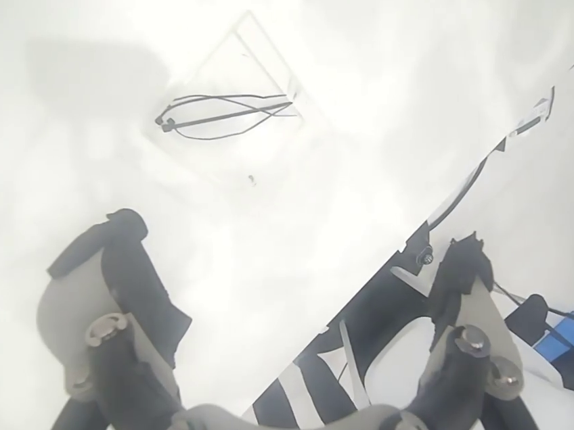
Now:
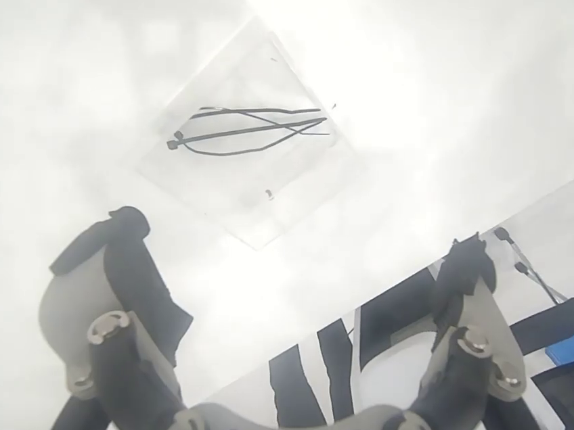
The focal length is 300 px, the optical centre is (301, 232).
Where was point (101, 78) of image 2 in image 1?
[100, 70]
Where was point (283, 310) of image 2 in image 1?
[278, 313]
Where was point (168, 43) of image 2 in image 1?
[159, 38]
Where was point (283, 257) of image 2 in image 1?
[271, 247]
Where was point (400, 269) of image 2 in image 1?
[378, 252]
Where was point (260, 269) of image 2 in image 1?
[251, 263]
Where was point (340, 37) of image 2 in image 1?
[295, 32]
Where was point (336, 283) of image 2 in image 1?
[324, 274]
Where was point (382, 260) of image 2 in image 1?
[361, 243]
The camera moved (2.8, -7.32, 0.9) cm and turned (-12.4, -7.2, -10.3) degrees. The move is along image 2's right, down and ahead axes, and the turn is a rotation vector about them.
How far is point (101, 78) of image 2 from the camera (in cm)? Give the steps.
Same point in image 1: (100, 70)
Lens distortion: small
Without the rotation = (100, 70) rotated by (12.4, 7.2, 10.3) degrees = (163, -45)
Disparity in y = -45 - 78 = -123 px
Pixels from centre = -45 - 232 = -277 px
Depth = (focal length · move down - pixels from centre · move ahead) / disparity = (300 · (-7.32) - (-277) · 0.9) / (-123) = (-2196 - (-249.3)) / (-123) = -1946.7 / (-123) = 15.8 cm
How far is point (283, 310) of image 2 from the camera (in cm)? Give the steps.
Same point in image 1: (278, 313)
Lens distortion: small
Without the rotation = (278, 313) rotated by (12.4, 7.2, 10.3) degrees = (308, 244)
Disparity in y = 244 - 310 = -66 px
Pixels from centre = 244 - 232 = 12 px
Depth = (focal length · move down - pixels from centre · move ahead) / disparity = (300 · (-7.32) - 12 · 0.9) / (-66) = (-2196 - 10.8) / (-66) = -2206.8 / (-66) = 33.4 cm
